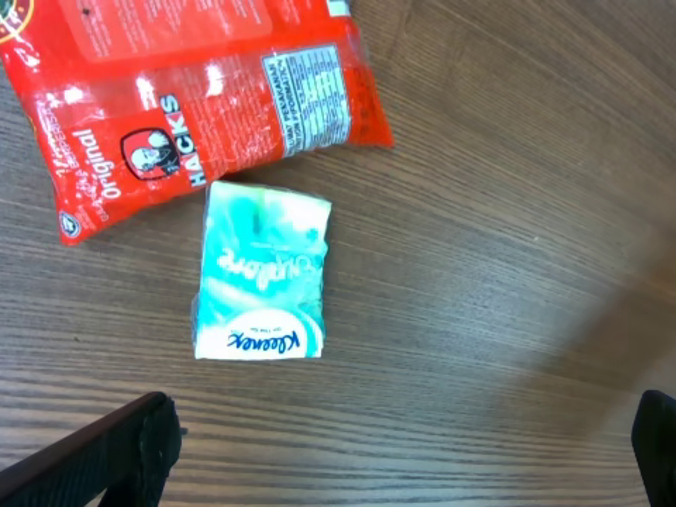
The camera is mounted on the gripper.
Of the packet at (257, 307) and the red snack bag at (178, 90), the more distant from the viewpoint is the packet.
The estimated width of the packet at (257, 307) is five centimetres.
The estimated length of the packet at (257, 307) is seven centimetres.
